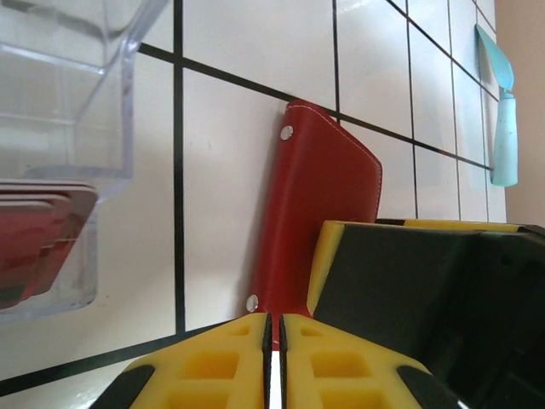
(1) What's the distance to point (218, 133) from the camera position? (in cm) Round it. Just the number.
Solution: 13
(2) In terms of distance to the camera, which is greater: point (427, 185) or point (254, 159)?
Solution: point (427, 185)
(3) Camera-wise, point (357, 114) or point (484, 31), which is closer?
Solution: point (357, 114)
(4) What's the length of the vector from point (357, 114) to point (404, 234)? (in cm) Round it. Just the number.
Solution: 13
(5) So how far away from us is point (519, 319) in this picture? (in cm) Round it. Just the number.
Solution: 8
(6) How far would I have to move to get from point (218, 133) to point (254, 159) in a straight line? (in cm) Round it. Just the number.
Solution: 2
